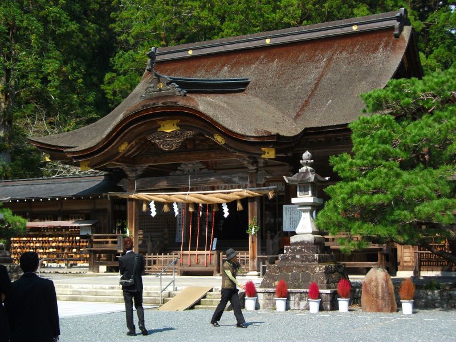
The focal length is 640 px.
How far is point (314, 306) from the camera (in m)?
11.11
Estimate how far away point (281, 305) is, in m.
11.40
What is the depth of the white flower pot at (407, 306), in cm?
1067.2
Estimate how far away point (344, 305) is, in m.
11.13
